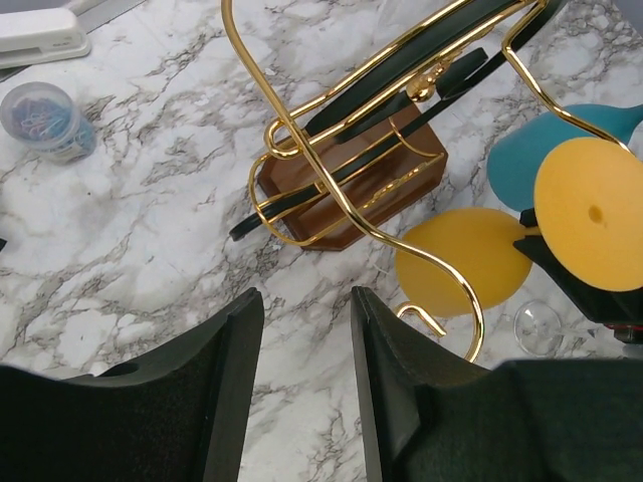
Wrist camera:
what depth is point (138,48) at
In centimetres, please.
42.4 centimetres

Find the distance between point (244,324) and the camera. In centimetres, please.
11.3 centimetres

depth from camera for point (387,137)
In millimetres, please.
417 millimetres

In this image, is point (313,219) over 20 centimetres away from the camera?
yes

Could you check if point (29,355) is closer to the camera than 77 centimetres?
yes

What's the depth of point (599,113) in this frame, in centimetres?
30.2 centimetres

